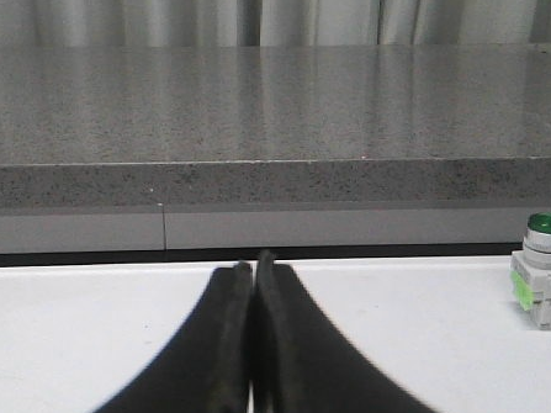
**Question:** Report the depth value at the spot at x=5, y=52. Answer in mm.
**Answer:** 1023 mm.

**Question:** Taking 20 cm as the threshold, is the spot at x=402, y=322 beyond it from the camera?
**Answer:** Yes.

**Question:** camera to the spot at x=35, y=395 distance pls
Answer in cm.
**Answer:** 39.3 cm.

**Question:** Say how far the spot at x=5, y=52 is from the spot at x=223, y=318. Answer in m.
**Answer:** 1.074 m.

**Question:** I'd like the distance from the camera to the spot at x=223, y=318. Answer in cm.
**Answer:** 9.6 cm.

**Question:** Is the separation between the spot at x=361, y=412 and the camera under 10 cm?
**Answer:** Yes.

